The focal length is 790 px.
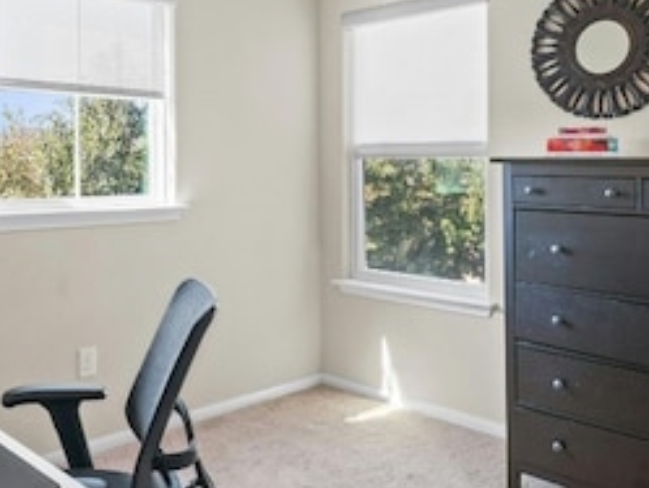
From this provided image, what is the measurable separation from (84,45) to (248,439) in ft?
6.32

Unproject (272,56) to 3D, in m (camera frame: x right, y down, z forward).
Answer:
(-0.29, -1.02, 4.14)

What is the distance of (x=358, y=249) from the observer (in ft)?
14.6

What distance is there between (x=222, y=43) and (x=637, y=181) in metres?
2.09

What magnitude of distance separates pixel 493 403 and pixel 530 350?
837 mm

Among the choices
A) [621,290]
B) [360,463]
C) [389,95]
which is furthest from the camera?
[389,95]

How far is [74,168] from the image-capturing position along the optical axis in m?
3.41

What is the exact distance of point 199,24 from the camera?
3757 mm

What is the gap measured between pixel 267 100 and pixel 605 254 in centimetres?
197

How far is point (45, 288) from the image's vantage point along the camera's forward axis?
3.27 m

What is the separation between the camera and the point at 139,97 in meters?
3.57

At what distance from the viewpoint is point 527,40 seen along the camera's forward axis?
356 centimetres

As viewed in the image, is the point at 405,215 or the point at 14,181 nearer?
the point at 14,181

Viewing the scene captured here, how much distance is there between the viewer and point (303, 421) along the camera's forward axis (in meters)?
3.97

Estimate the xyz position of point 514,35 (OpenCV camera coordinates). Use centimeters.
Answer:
(86, -97, 360)

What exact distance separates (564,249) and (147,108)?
1962 millimetres

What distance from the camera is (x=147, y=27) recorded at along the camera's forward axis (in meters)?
3.59

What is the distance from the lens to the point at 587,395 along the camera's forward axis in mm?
2965

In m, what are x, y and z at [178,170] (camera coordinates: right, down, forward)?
(-0.71, -0.36, 3.73)

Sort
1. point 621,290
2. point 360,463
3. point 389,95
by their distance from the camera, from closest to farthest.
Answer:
point 621,290 < point 360,463 < point 389,95

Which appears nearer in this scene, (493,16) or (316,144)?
(493,16)

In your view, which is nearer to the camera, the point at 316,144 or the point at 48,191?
the point at 48,191

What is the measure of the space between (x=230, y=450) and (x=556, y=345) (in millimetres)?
1472
